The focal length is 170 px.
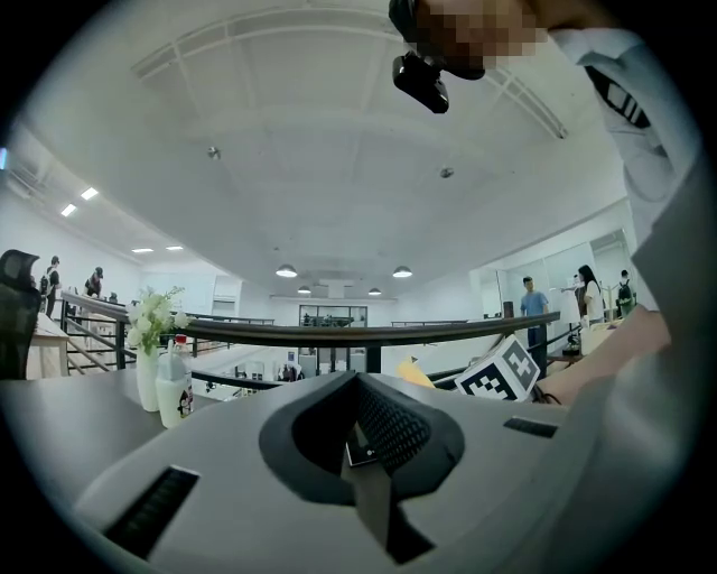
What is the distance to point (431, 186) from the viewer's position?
2837 millimetres

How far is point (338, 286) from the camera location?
20.253 feet

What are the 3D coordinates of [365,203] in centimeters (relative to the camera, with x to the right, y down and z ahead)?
(16.1, -177.3, 339.4)

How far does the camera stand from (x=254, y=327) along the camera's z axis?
22.36 inches

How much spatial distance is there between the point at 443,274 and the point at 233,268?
5315 mm

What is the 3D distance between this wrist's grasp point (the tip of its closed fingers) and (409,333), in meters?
0.602

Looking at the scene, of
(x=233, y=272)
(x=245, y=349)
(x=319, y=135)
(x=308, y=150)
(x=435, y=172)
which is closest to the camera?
(x=319, y=135)

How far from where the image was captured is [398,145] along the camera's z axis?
2.086 metres

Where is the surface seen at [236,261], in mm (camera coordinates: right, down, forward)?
(-3019, -601, 3638)

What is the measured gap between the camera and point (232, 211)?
2.924 m

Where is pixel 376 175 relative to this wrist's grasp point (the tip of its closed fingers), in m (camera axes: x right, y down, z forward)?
(0.327, -2.038, 2.582)

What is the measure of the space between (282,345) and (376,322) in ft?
22.415

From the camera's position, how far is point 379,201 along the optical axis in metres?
3.323

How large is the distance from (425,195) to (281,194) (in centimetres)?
293.7

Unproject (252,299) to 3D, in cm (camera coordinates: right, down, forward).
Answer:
(-364.6, 48.5, 524.1)

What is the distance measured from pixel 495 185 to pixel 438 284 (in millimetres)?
3160

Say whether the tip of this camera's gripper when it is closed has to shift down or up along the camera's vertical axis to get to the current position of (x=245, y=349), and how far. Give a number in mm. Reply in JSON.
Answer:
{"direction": "down", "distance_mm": 1862}

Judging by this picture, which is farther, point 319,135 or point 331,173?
point 331,173

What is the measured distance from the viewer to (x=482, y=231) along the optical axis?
2.830 meters

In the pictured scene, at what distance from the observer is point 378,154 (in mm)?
2272

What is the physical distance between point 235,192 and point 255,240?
63.84 inches

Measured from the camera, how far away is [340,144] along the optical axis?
2.099 m

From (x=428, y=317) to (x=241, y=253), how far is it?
5802mm

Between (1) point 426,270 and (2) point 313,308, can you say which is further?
(2) point 313,308

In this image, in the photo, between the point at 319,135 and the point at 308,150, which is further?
the point at 308,150

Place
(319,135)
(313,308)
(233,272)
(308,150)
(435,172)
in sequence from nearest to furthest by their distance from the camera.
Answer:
(319,135) < (308,150) < (435,172) < (233,272) < (313,308)

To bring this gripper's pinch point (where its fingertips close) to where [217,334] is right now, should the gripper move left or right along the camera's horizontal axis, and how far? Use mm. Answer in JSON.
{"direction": "left", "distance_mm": 551}
